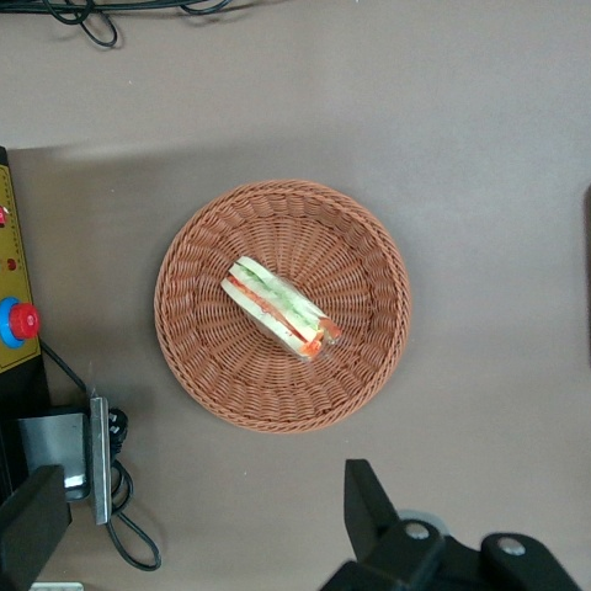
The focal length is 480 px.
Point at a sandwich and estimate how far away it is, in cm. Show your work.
Position in the image: (280, 308)
Endpoints: (264, 326), (295, 290)
Apparent span = √((295 − 264)² + (326 − 290)²) = 48 px
Actual span ≈ 5.1 cm
Depth = focal length × actual span ÷ apparent span = 480 × 5.1 ÷ 48 = 51.0 cm
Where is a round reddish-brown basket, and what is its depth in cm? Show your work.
Position in the image: (198, 357)
Endpoints: (154, 306), (410, 306)
Apparent span = 410 − 154 = 256 px
Actual span ≈ 29.4 cm
Depth = focal length × actual span ÷ apparent span = 480 × 29.4 ÷ 256 = 55.1 cm
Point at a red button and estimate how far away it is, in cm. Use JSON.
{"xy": [25, 321], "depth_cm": 52.9}
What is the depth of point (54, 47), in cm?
56.4
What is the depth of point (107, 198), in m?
0.586
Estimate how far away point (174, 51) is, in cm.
56.4
